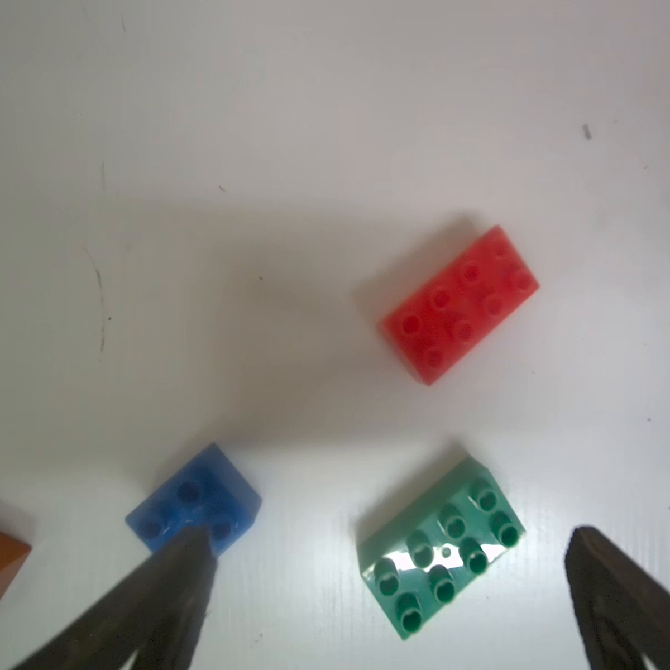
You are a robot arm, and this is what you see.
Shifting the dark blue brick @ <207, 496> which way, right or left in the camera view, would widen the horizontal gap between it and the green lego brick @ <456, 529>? left
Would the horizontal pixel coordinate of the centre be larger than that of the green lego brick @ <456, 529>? no
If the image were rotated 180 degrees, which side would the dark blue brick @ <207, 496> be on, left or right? right
